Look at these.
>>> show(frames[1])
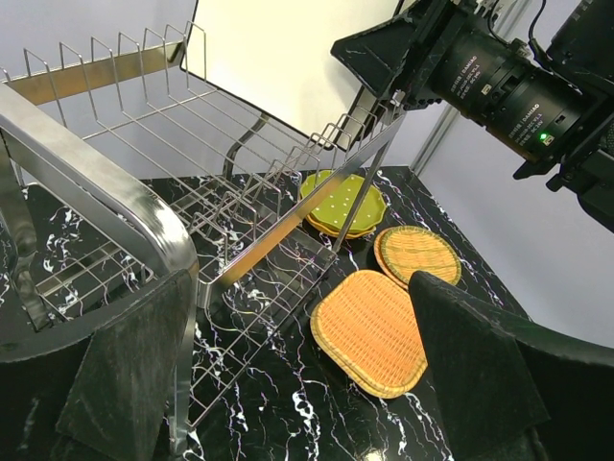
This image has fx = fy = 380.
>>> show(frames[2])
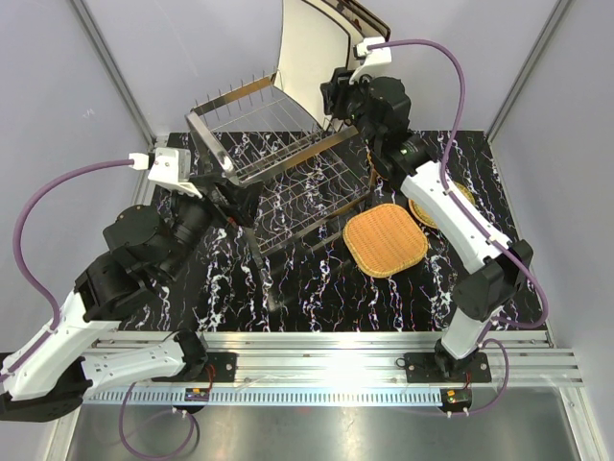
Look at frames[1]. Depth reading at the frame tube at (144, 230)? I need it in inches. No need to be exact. 7
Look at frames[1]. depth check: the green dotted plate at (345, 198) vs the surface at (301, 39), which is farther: green dotted plate at (345, 198)
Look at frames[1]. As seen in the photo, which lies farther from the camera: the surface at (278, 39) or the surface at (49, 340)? surface at (278, 39)
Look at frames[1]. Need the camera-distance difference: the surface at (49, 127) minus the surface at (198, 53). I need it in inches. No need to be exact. -9
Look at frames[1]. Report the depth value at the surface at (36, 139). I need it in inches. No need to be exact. 8
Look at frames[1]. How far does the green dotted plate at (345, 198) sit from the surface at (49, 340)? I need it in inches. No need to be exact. 32
